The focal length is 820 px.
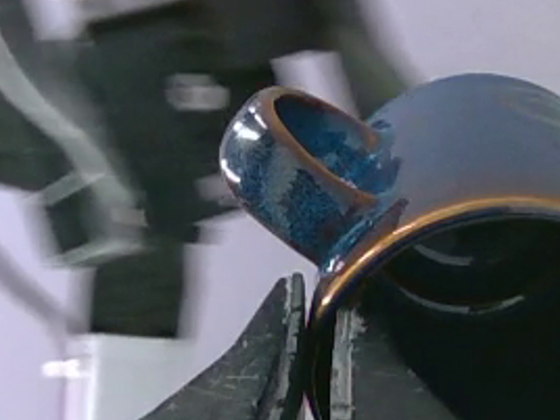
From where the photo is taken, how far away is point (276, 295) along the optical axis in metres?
0.132

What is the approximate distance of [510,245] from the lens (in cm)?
16.5

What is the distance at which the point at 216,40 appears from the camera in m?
0.313

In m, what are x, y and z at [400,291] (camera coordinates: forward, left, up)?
(0.165, -0.024, -0.016)

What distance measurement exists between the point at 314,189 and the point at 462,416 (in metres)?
0.054

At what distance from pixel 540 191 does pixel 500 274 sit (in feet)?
0.181

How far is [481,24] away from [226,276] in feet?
1.174

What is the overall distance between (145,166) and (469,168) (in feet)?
0.659

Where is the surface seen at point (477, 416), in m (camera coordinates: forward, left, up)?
(0.149, -0.036, -0.038)

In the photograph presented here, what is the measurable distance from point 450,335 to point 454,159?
0.164ft

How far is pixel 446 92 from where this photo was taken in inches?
5.99

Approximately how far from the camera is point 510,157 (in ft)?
0.405

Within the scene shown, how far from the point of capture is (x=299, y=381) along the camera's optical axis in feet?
0.312

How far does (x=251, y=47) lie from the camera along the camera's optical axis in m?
0.311

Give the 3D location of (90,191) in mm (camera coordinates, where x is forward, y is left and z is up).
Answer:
(287, 64, 7)

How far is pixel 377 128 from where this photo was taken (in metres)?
0.151

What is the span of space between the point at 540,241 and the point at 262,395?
92 millimetres

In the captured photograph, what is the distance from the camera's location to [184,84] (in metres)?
0.312
